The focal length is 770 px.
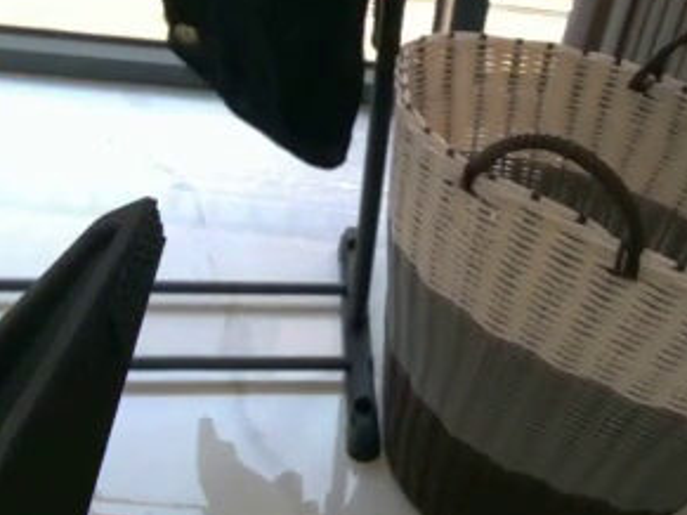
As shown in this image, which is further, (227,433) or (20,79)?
(20,79)

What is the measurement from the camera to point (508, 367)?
2.146 feet

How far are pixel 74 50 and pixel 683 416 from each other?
1.364 metres

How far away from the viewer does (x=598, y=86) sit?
2.634 feet

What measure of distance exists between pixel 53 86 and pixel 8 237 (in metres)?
0.504

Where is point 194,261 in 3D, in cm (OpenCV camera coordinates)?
(-22.1, 0.5, 116.1)

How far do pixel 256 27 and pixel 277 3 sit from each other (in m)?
0.040

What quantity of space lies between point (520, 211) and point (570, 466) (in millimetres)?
245

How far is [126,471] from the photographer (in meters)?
0.888

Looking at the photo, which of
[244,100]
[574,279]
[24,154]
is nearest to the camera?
[574,279]

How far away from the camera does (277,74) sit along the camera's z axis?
0.731 m

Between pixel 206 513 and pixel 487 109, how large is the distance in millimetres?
542

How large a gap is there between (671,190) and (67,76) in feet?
4.033

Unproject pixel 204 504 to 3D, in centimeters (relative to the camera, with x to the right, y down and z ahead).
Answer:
(-15.3, 27.4, 86.2)

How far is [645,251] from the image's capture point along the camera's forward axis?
541 millimetres

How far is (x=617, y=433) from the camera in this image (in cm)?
62.5

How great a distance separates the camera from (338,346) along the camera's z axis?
1.049 meters

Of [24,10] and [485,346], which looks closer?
[485,346]

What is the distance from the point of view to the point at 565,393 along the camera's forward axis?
0.633 m

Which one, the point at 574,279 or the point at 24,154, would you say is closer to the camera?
the point at 574,279

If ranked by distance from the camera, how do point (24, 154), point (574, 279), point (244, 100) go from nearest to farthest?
1. point (574, 279)
2. point (244, 100)
3. point (24, 154)

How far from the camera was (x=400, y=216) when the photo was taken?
71.2cm

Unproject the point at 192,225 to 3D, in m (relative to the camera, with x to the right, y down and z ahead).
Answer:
(-0.238, -0.051, 1.226)
